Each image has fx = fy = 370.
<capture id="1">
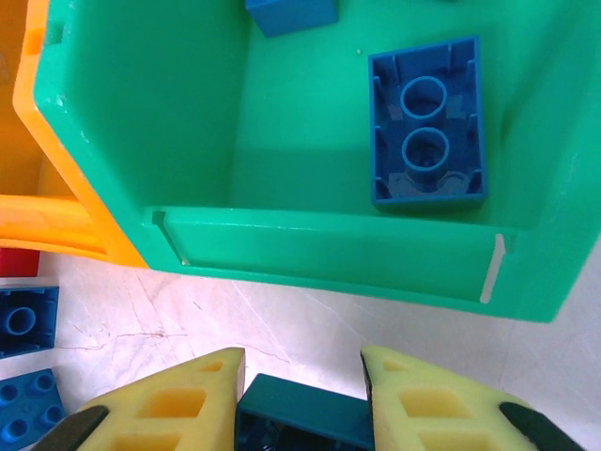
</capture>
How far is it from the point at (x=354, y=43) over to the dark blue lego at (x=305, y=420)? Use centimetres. 13.1 cm
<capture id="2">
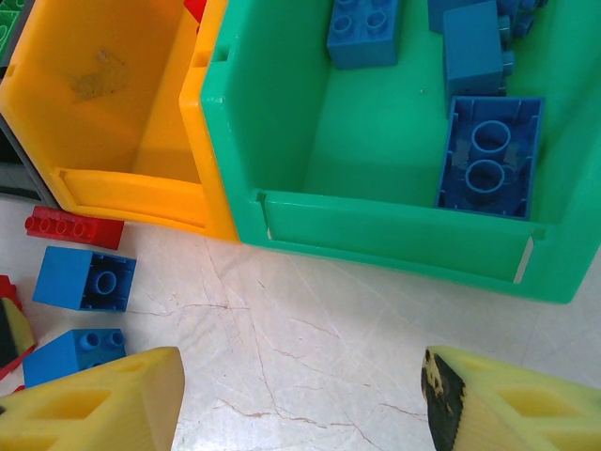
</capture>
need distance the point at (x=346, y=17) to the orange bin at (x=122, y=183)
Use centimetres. 13.4 cm
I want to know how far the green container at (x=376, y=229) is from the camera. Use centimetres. 12.9 cm
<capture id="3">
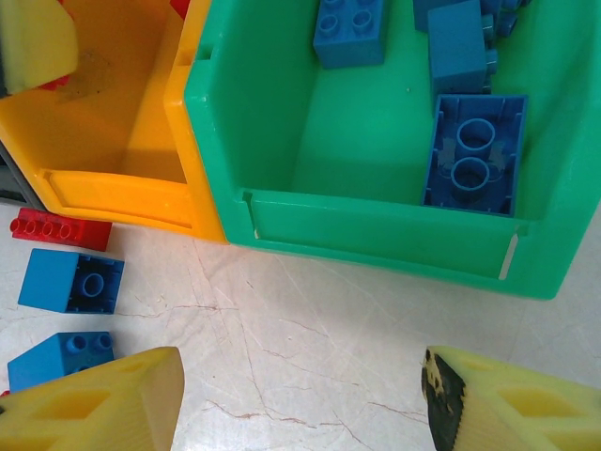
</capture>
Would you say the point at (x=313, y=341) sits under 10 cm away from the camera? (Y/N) N
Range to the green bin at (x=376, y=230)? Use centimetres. 12.7 cm
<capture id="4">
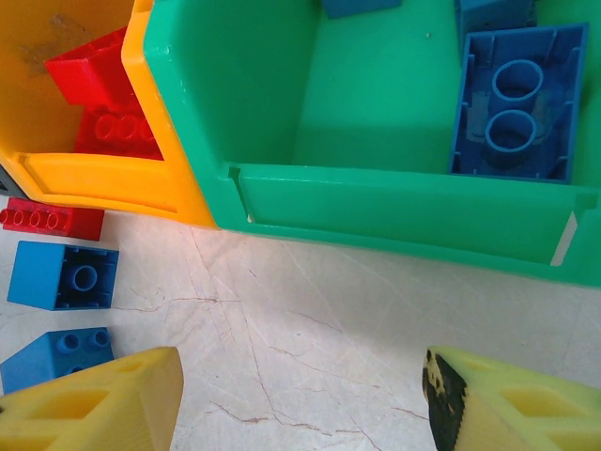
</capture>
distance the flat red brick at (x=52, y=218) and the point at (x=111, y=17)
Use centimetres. 11.5 cm
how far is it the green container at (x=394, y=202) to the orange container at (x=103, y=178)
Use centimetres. 11.9 cm
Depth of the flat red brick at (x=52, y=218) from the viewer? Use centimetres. 20.0 cm
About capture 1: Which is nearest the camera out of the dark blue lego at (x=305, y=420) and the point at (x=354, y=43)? the dark blue lego at (x=305, y=420)
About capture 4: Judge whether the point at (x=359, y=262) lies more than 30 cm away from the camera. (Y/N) N
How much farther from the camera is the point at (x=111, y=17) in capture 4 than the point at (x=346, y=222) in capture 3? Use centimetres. 7.2 cm
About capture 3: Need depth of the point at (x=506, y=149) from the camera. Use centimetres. 13.7 cm
